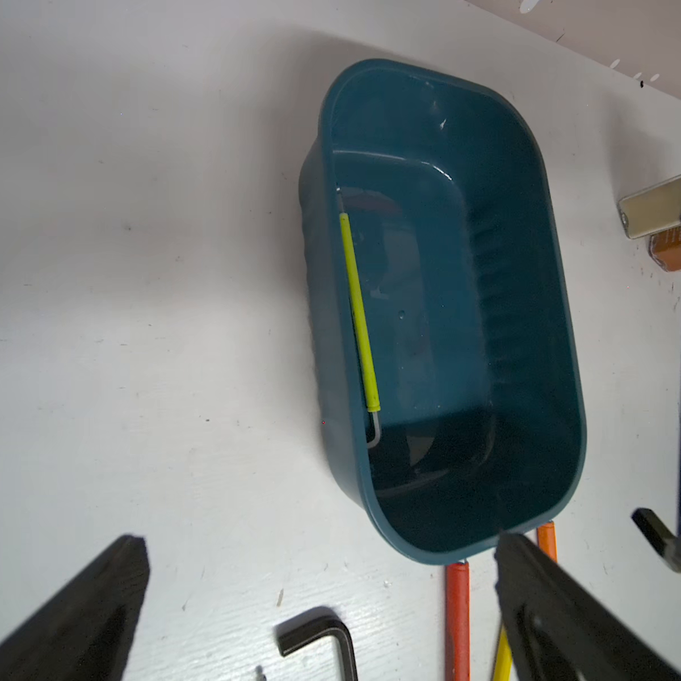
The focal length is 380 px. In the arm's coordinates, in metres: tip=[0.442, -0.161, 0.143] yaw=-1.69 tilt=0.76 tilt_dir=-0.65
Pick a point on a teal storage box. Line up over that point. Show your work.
Teal storage box: at (426, 150)
Where the gripper would land: (221, 470)
Error right in the picture ≈ 0.134 m
Error up in the picture ≈ 0.203 m
Picture right, in the arm's axes = (cos(yaw), sin(yaw)) = (cos(-1.69), sin(-1.69)) = (-0.119, -0.993)
Picture up, in the arm's axes = (-sin(yaw), cos(yaw)) = (0.993, -0.119)
Move = error right · picture right + error up · picture up = 0.134 · (-0.119, -0.993) + 0.203 · (0.993, -0.119) = (0.186, -0.157) m
Target = tip + move = (0.442, -0.161) + (0.186, -0.157) = (0.628, -0.318) m
Distance to move = √(0.186² + (-0.157)²) = 0.243 m
Already lined up (within 0.02 m)? 0.243 ≥ 0.02, so no
